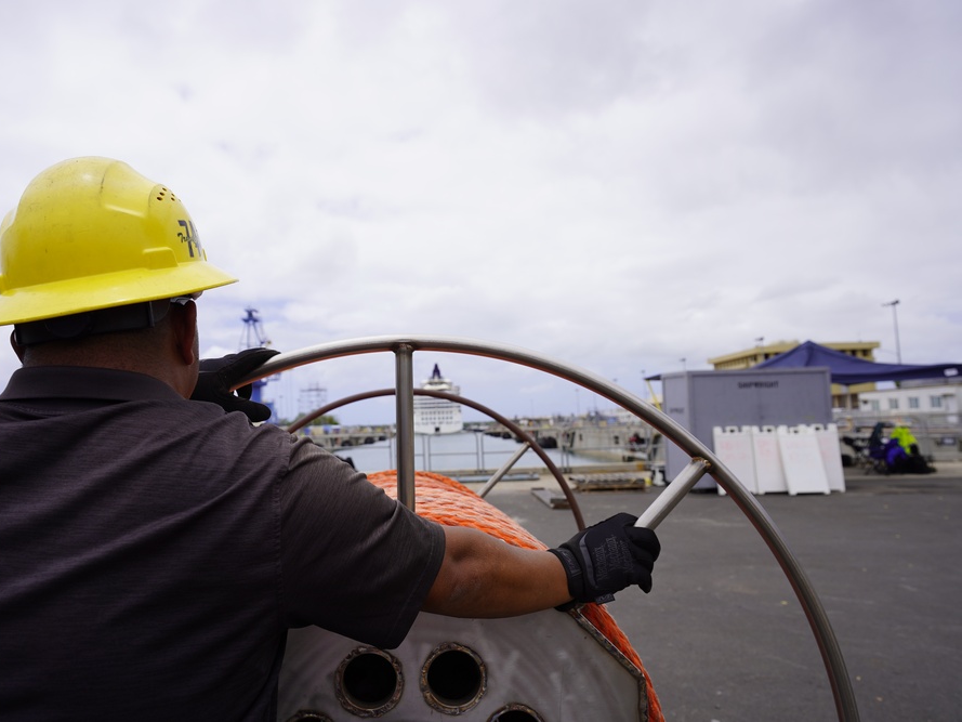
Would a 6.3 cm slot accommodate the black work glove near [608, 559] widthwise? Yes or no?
no
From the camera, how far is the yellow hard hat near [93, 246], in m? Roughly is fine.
I'd say 0.84 m.
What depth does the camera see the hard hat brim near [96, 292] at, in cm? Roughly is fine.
Estimated at 80 cm.
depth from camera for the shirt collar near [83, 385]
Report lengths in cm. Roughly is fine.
About 75 cm.
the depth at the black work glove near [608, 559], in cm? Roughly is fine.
Depth: 88 cm.
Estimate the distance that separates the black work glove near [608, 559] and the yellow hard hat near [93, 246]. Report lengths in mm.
My estimate is 689 mm.
